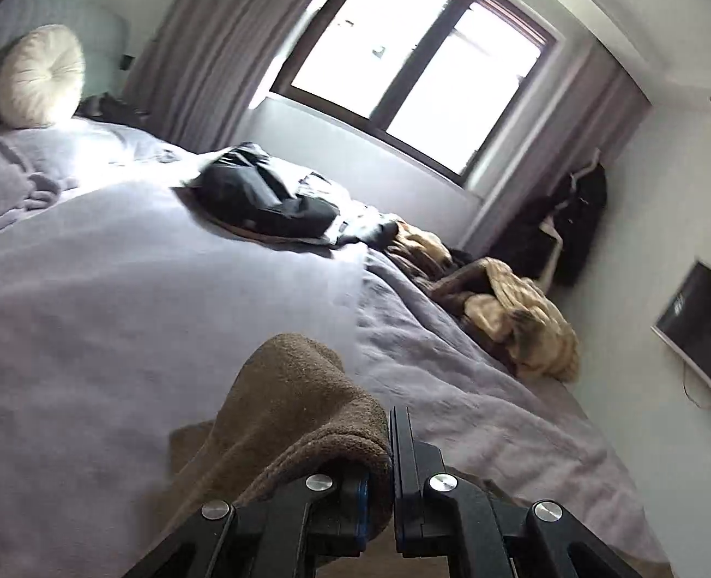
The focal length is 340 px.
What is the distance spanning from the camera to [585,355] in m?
1.464

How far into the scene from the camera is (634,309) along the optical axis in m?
1.268

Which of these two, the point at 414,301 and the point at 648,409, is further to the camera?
the point at 648,409

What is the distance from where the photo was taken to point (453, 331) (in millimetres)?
718

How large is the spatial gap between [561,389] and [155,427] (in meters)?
0.914

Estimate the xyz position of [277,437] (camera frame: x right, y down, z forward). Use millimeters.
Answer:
(-32, 58, 123)

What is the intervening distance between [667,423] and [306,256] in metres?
1.529

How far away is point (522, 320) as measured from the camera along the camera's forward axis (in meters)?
0.689

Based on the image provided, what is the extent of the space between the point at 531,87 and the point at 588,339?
1.549 metres

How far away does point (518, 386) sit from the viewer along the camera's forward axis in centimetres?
60.6

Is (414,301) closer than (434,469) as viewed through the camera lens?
No

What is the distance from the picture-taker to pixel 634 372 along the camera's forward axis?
1.141 meters

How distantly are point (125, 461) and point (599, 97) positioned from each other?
8.422ft

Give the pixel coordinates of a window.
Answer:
(413, 61)

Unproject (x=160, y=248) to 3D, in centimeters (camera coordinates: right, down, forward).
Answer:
(-29.2, -6.8, 44.3)

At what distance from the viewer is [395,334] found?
601 mm

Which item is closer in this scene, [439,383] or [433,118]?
[439,383]

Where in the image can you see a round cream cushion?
[40,74]

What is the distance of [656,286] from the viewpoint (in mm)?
1178
